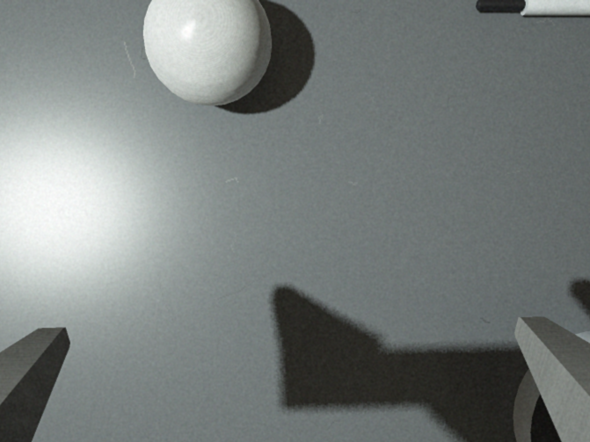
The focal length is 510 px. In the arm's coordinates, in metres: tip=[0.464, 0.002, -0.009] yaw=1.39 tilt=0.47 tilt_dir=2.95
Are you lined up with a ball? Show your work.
Ball: pixel (207, 47)
Going straight down, the gripper lands at: (292, 278)
Offset right in the picture ≈ -0.024 m
Offset up in the picture ≈ 0.077 m
Picture right, in the arm's axes = (cos(yaw), sin(yaw)) = (cos(1.39), sin(1.39)) = (0.180, 0.984)
Picture up, in the arm's axes = (-sin(yaw), cos(yaw)) = (-0.984, 0.180)
Move = offset right * picture right + offset up * picture up = -0.024 * (0.180, 0.984) + 0.077 * (-0.984, 0.180) = (-0.080, -0.010) m
New position = tip + move = (0.464, 0.002) + (-0.080, -0.010) = (0.384, -0.008) m
Length of the move = sqrt((-0.080)^2 + (-0.010)^2) = 0.081 m
Lined up (within 0.02 m)? 0.081 >= 0.02, so no
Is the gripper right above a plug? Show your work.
Plug: pixel (549, 6)
Going straight down, the gripper lands at: (292, 278)
Offset right in the picture ≈ 0.098 m
Offset up in the picture ≈ 0.102 m
Picture right, in the arm's axes = (cos(yaw), sin(yaw)) = (cos(1.39), sin(1.39)) = (0.180, 0.984)
Picture up, in the arm's axes = (-sin(yaw), cos(yaw)) = (-0.984, 0.180)
Move = offset right * picture right + offset up * picture up = 0.098 * (0.180, 0.984) + 0.102 * (-0.984, 0.180) = (-0.083, 0.115) m
New position = tip + move = (0.464, 0.002) + (-0.083, 0.115) = (0.381, 0.117) m
Length of the move = sqrt((-0.083)^2 + 0.115^2) = 0.142 m
Lined up (within 0.02 m)? 0.142 >= 0.02, so no
